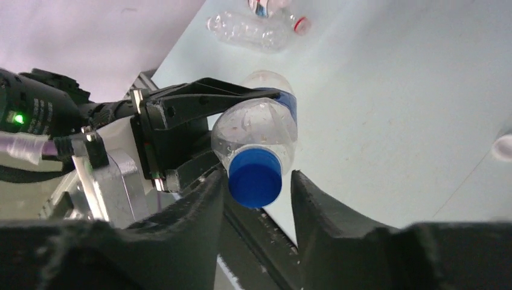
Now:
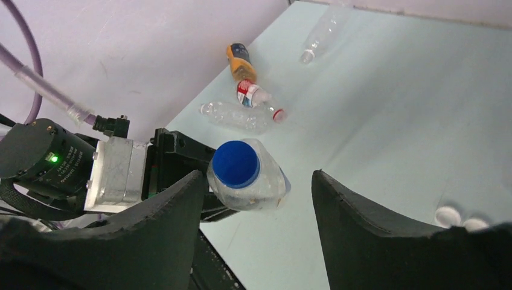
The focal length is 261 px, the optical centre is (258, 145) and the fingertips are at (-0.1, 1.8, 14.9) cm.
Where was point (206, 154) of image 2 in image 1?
[201, 106]
